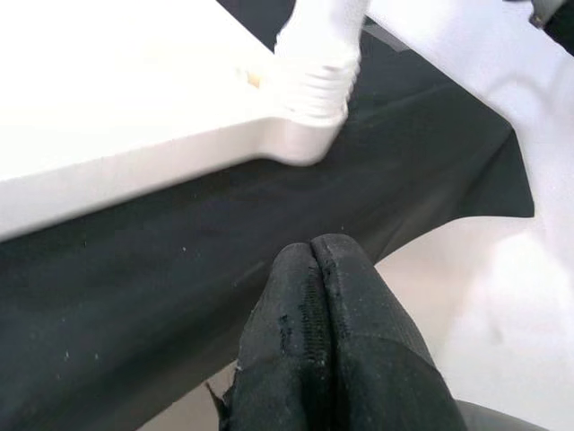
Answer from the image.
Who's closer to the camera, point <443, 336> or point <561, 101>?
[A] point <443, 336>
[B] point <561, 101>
B

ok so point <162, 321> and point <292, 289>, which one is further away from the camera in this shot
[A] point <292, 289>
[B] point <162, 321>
B

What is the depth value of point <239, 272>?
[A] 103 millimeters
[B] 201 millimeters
B

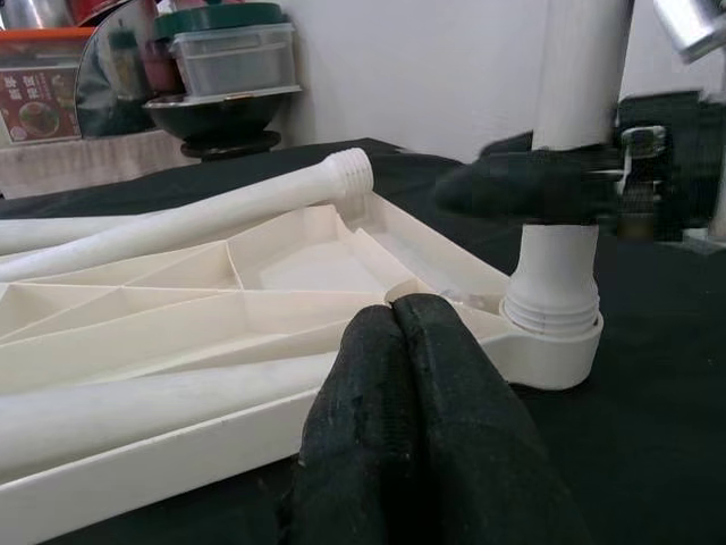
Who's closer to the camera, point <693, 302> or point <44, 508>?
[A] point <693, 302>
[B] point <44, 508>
B

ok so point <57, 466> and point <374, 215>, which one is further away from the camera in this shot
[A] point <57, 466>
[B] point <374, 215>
B

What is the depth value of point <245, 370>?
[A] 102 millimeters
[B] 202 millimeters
B

